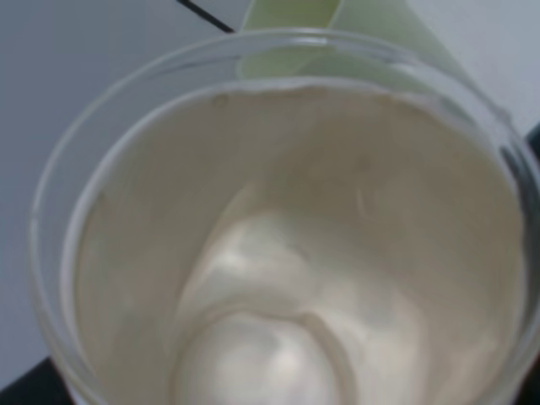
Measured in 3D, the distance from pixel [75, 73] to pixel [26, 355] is two hundred sixty-one millimetres.
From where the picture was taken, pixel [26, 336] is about four hundred forty-nine millimetres away.
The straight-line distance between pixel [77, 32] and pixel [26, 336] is two hundred sixty-six millimetres.
